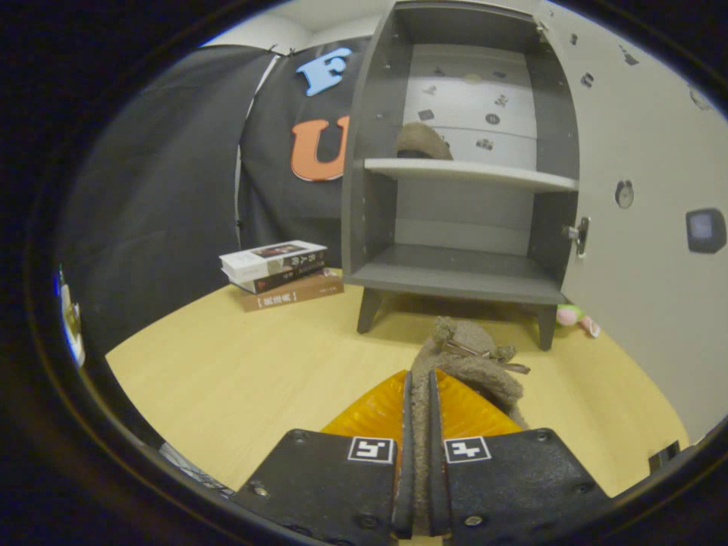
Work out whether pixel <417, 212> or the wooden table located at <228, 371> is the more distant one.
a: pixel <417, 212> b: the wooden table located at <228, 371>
a
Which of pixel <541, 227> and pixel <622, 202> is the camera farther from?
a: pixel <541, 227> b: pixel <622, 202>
a
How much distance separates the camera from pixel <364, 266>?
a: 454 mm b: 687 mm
a
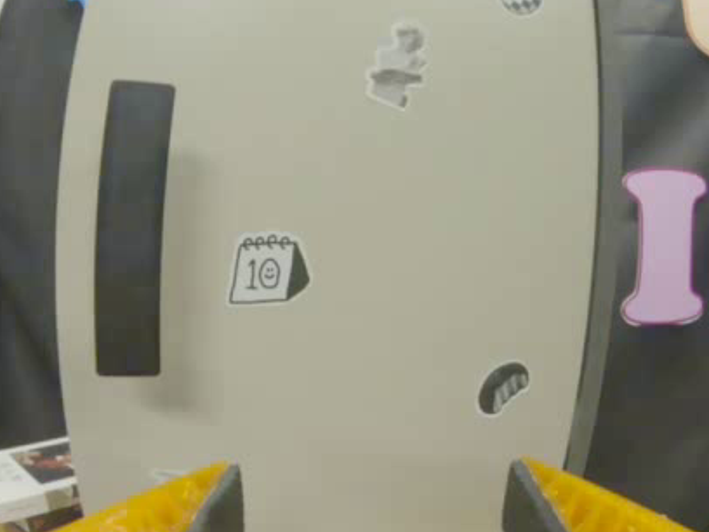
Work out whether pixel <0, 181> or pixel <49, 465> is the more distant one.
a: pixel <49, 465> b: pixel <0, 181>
b
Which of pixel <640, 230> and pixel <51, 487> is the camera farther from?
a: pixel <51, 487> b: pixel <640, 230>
b
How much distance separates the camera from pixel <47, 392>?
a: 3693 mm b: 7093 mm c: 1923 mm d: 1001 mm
d
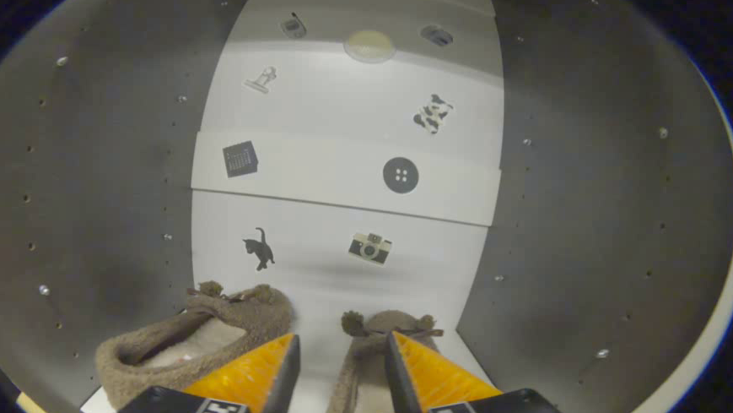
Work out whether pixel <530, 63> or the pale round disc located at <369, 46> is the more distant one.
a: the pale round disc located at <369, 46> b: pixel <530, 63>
a
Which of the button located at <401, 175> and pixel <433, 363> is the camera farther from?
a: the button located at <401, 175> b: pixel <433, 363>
a
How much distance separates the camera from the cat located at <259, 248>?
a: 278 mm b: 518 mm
a
